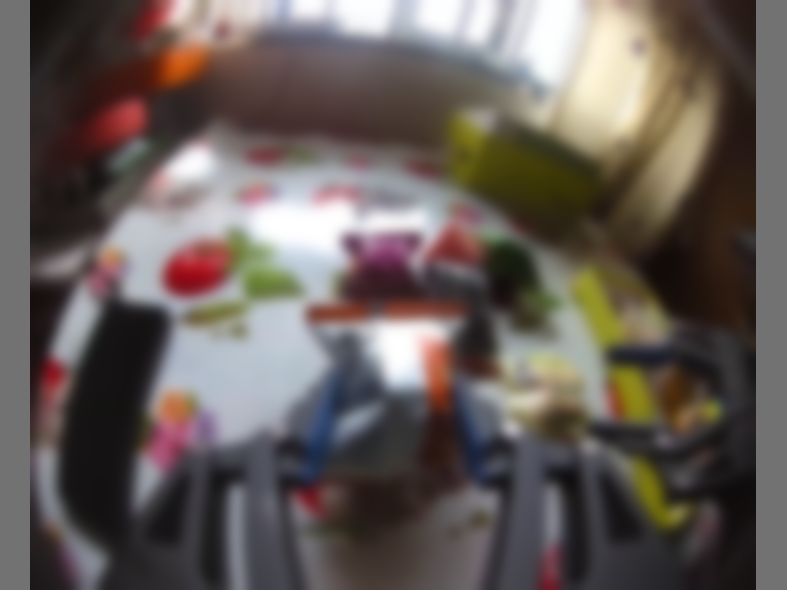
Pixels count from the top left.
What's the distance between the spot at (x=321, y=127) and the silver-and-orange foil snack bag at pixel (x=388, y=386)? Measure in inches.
23.8 in

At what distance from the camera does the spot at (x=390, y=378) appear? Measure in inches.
3.7 in

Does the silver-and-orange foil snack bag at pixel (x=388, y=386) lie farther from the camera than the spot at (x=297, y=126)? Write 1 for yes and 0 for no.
0

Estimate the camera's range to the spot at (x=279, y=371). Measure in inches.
5.9 in

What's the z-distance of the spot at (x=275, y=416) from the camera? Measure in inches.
5.2 in

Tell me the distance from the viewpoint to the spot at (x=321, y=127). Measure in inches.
19.9 in

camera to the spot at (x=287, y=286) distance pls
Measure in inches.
7.5 in

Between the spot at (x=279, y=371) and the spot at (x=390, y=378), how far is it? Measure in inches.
3.4 in

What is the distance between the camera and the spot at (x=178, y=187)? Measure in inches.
9.6 in

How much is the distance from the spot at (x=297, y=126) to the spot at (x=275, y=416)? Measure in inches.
23.2 in

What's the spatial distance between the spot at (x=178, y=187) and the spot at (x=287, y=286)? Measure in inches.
9.1 in

